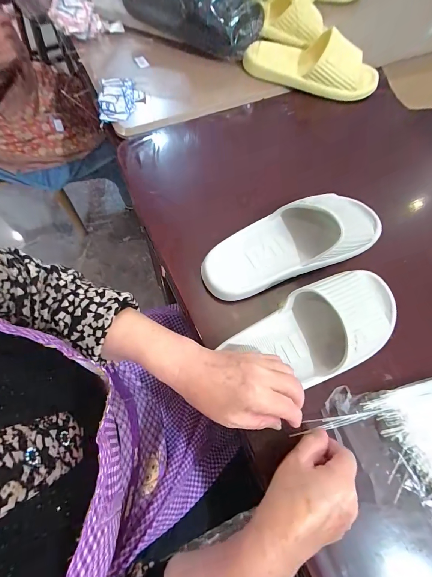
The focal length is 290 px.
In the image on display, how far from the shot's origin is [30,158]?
827mm

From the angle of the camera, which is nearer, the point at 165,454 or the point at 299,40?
the point at 165,454

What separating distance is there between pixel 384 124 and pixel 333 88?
0.467ft

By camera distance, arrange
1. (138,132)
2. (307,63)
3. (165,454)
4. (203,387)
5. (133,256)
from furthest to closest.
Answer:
(133,256), (307,63), (138,132), (165,454), (203,387)

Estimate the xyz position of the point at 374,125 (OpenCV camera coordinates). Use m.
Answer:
(0.334, -0.344, 0.612)

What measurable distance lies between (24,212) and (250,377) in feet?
5.142

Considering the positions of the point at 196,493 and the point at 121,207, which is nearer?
the point at 196,493

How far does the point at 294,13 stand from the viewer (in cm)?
56.4

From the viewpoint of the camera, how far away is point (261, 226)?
1.381 feet

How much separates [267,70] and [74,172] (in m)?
0.644

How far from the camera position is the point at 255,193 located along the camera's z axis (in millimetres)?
920

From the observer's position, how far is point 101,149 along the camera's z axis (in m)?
0.879

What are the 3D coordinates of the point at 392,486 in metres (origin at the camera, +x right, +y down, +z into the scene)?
(0.190, 0.212, 0.310)

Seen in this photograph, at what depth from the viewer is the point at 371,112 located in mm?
594

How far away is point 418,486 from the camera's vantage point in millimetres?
311

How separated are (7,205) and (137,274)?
755 millimetres

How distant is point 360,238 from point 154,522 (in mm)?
500

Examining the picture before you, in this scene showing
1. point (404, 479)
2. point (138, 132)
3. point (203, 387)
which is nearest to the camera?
point (203, 387)

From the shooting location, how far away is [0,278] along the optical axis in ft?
0.854

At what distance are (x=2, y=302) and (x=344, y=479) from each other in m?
0.348

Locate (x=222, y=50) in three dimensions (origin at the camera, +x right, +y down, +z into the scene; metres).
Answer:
(0.012, -0.477, 0.582)

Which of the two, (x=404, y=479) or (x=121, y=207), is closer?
(x=404, y=479)

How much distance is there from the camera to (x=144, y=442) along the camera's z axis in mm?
432
